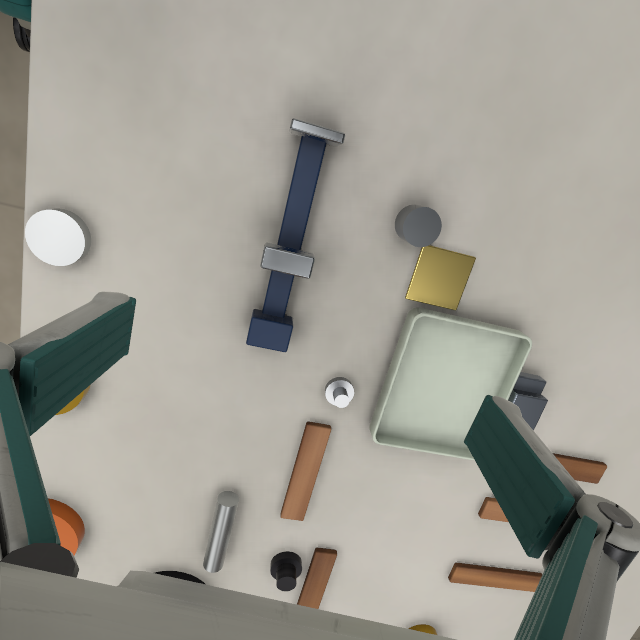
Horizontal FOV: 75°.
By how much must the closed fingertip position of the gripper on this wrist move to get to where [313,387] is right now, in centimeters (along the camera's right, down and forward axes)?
(-0.2, 4.4, 23.6)

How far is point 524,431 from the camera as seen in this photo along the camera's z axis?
0.15 meters

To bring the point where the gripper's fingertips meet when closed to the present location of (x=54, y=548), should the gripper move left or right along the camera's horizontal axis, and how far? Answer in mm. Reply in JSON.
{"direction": "left", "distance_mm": 28}

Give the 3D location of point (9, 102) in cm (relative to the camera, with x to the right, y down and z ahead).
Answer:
(-68.2, -47.8, 91.7)

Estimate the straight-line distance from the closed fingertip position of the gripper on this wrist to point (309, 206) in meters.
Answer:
0.20

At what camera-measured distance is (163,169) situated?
330 millimetres

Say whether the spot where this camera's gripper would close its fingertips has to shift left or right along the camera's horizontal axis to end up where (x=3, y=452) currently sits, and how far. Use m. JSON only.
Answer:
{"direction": "left", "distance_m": 0.055}

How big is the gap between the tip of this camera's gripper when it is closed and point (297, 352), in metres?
0.22

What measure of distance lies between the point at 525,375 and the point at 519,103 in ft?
0.81

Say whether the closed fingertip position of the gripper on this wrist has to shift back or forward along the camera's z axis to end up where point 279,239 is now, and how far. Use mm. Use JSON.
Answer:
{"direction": "forward", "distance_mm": 171}

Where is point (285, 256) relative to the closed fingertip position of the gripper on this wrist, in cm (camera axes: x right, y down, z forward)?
(-2.2, -7.0, 14.6)

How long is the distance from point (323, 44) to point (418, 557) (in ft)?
1.75

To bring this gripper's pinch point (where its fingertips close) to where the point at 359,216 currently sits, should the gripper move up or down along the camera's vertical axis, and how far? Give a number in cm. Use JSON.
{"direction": "up", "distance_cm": 11.0}

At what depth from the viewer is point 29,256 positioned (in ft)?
1.12

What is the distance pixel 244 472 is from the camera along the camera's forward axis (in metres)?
0.43

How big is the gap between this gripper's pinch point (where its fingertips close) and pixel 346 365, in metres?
0.23

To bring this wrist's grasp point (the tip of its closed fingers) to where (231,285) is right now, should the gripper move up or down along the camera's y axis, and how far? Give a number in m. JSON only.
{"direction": "up", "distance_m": 0.052}

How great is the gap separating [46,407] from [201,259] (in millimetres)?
251

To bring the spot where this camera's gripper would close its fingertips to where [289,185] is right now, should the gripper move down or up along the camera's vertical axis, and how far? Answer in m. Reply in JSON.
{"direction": "up", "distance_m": 0.132}

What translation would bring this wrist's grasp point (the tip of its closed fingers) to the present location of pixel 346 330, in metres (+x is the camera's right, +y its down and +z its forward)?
(0.029, -0.012, 0.219)
